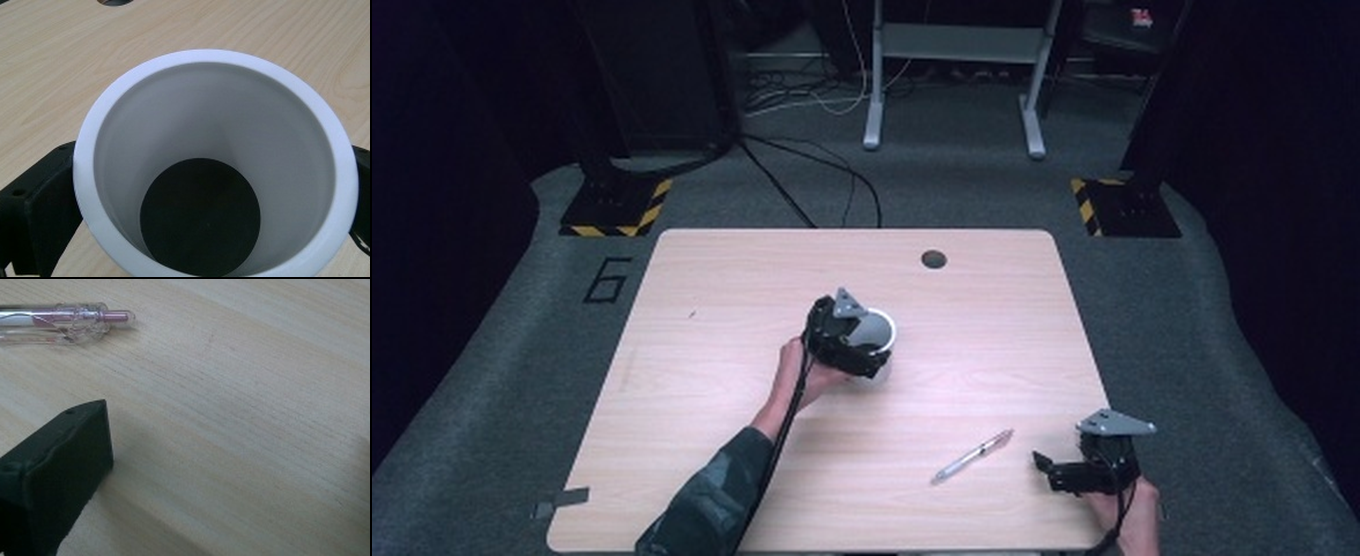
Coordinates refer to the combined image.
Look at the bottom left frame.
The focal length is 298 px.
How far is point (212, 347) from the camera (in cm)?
11.8
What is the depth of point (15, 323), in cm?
11.4
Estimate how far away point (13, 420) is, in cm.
10.3
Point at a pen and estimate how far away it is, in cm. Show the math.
Position in the image: (37, 322)
Opposite edges: (34, 305), (34, 342)
Span in the image = 342 − 305 = 37 px
Real span ≈ 1.4 cm
Distance from the camera = focal length × real span / span in the image = 298 × 1.4 / 37 = 11.3 cm
